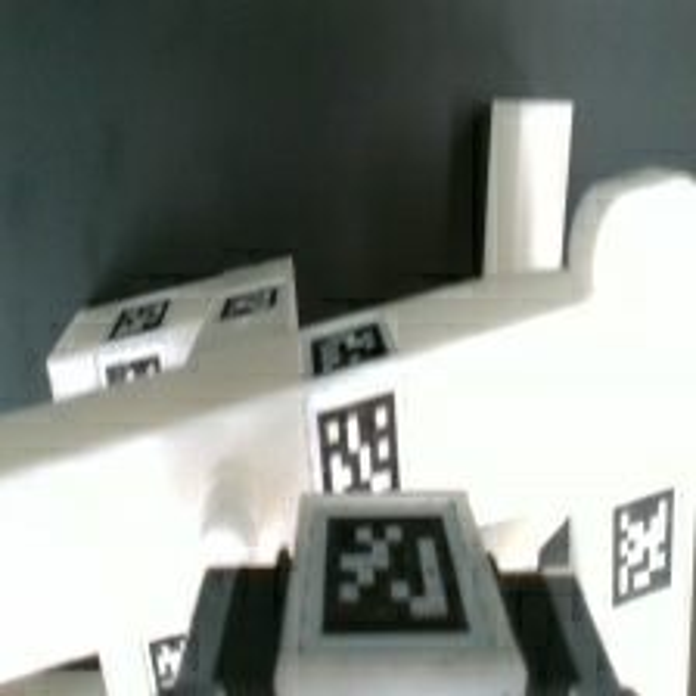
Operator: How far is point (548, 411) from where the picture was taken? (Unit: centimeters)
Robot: 13.6
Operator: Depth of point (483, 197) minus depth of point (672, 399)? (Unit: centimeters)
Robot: 7.5
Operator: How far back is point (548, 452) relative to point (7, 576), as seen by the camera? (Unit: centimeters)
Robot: 2.0
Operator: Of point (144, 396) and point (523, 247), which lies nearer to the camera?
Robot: point (144, 396)
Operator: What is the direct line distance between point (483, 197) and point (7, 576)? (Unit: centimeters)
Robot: 18.6
